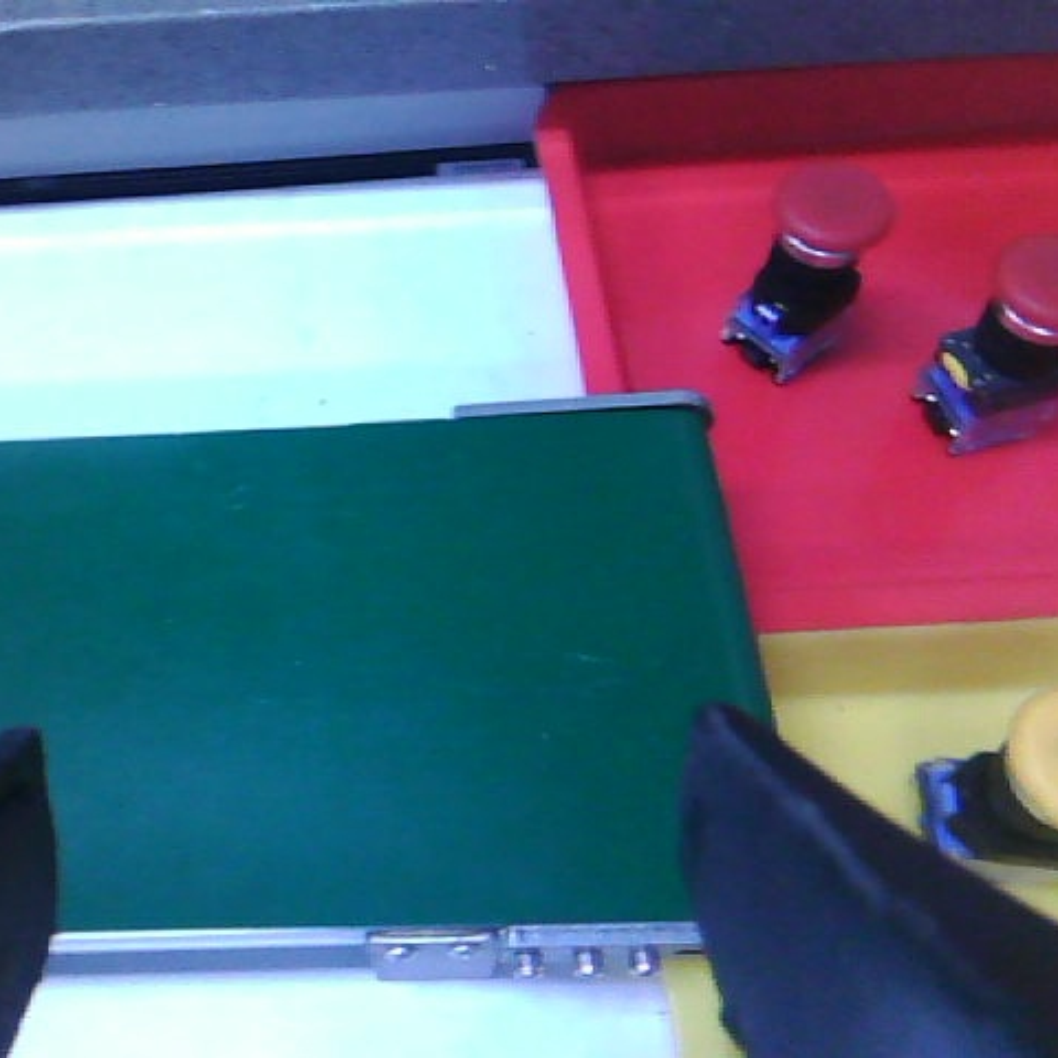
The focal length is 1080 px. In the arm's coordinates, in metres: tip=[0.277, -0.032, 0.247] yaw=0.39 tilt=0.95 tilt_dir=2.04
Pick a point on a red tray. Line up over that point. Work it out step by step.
Red tray: at (862, 527)
Where the gripper would land: (460, 1030)
Error right in the image ≈ 0.149 m
Error up in the image ≈ 0.159 m
Image right, in the arm's axes = (cos(yaw), sin(yaw)) = (cos(0.39), sin(0.39)) = (0.925, 0.380)
Image up, in the arm's axes = (-sin(yaw), cos(yaw)) = (-0.380, 0.925)
Move = error right · image right + error up · image up = 0.149 · (0.925, 0.380) + 0.159 · (-0.380, 0.925) = (0.077, 0.204) m
New position = tip + move = (0.277, -0.032) + (0.077, 0.204) = (0.354, 0.172) m
Distance to move = √(0.077² + 0.204²) = 0.218 m
Lined up before moving (within 0.02 m)? 0.218 ≥ 0.02, so no
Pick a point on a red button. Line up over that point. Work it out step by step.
Red button: at (829, 203)
Where the gripper would land: (460, 1030)
Error right in the image ≈ 0.139 m
Error up in the image ≈ 0.235 m
Image right, in the arm's axes = (cos(yaw), sin(yaw)) = (cos(0.39), sin(0.39)) = (0.925, 0.380)
Image up, in the arm's axes = (-sin(yaw), cos(yaw)) = (-0.380, 0.925)
Move = error right · image right + error up · image up = 0.139 · (0.925, 0.380) + 0.235 · (-0.380, 0.925) = (0.039, 0.270) m
New position = tip + move = (0.277, -0.032) + (0.039, 0.270) = (0.316, 0.238) m
Distance to move = √(0.039² + 0.270²) = 0.273 m
Lined up before moving (within 0.02 m)? 0.273 ≥ 0.02, so no
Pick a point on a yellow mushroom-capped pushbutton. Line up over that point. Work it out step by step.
Yellow mushroom-capped pushbutton: at (1039, 737)
Where the gripper would land: (460, 1030)
Error right in the image ≈ 0.148 m
Error up in the image ≈ 0.058 m
Image right, in the arm's axes = (cos(yaw), sin(yaw)) = (cos(0.39), sin(0.39)) = (0.925, 0.380)
Image up, in the arm's axes = (-sin(yaw), cos(yaw)) = (-0.380, 0.925)
Move = error right · image right + error up · image up = 0.148 · (0.925, 0.380) + 0.058 · (-0.380, 0.925) = (0.115, 0.110) m
New position = tip + move = (0.277, -0.032) + (0.115, 0.110) = (0.392, 0.078) m
Distance to move = √(0.115² + 0.110²) = 0.159 m
Lined up before moving (within 0.02 m)? 0.159 ≥ 0.02, so no
